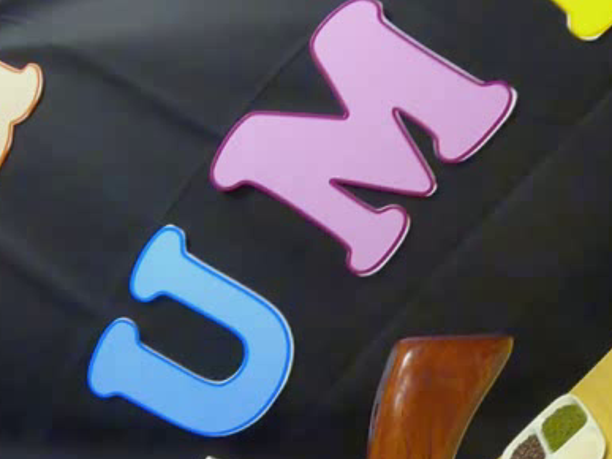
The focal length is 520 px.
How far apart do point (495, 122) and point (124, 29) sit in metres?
0.604

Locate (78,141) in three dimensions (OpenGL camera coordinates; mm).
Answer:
(-374, 183, -763)

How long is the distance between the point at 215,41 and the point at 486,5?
0.392 metres

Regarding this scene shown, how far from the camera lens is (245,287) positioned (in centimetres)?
73.4

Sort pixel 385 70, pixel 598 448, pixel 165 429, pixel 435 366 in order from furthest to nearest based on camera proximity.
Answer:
1. pixel 165 429
2. pixel 385 70
3. pixel 598 448
4. pixel 435 366

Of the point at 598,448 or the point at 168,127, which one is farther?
the point at 168,127

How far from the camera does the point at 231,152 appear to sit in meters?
0.715

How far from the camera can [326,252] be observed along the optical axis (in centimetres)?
71.7

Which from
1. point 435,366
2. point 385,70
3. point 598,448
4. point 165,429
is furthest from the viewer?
point 165,429

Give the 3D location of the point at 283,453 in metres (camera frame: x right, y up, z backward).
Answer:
(-0.047, -0.405, -0.752)

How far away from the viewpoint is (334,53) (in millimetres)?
689

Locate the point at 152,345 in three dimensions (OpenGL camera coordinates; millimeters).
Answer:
(-247, -193, -759)

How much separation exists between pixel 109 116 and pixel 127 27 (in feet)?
0.569

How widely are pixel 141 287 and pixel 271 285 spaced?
20.6 centimetres

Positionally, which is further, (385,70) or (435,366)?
(385,70)

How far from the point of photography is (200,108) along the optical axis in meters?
0.724

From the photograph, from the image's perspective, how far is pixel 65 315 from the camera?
0.777 metres

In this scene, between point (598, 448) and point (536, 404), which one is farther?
point (536, 404)

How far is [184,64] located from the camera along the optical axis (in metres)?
0.723

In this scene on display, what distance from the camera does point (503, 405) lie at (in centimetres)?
70.0

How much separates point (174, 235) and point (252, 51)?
1.061 ft

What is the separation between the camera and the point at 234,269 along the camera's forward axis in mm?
734

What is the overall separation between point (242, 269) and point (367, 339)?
216mm
